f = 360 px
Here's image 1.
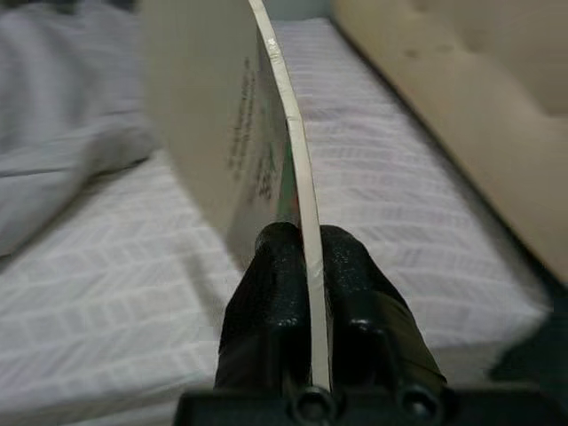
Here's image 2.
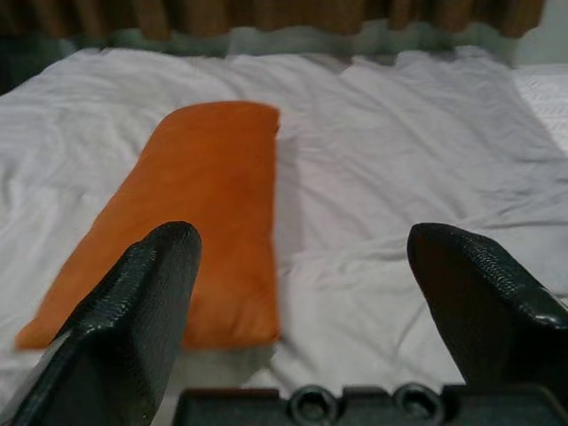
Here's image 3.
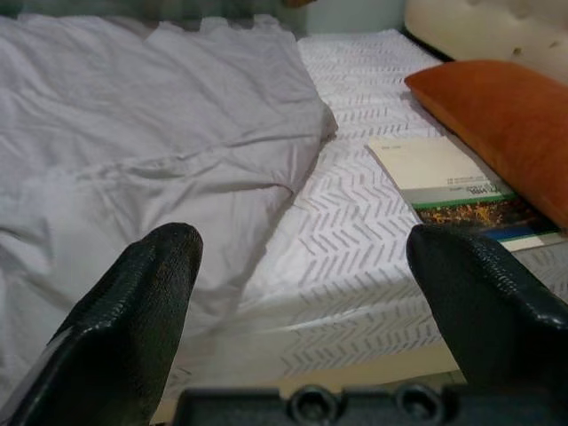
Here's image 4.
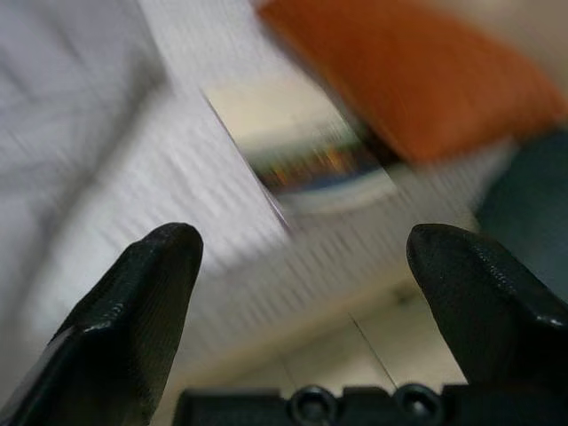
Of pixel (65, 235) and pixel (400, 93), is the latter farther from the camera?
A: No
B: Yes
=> B
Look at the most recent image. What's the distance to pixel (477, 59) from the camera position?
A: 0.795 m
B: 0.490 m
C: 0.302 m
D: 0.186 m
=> B
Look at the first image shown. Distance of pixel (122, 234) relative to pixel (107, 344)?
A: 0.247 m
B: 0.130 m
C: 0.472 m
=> B
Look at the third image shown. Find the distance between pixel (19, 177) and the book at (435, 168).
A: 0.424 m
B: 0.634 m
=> B
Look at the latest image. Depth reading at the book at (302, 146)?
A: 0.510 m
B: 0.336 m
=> A
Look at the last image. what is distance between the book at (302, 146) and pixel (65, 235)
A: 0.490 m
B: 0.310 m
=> B
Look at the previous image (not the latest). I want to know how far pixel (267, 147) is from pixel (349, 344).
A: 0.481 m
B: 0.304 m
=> B
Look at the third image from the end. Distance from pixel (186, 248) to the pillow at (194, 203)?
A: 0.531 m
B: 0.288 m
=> B
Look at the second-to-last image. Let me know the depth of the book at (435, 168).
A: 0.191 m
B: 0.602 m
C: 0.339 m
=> B
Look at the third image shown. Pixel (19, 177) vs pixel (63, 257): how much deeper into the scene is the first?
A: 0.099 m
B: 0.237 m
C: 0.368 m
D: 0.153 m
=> D
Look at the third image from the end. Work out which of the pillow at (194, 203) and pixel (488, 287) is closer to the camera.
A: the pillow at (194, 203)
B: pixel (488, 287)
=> B
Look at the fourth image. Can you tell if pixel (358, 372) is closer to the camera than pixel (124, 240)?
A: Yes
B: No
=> B
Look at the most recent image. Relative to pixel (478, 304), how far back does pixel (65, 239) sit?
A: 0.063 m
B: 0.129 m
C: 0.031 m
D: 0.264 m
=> D
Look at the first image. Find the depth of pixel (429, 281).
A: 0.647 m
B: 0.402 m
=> B
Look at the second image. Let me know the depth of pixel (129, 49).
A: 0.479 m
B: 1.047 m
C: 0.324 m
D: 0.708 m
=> B
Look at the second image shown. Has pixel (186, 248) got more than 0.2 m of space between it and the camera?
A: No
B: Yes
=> A
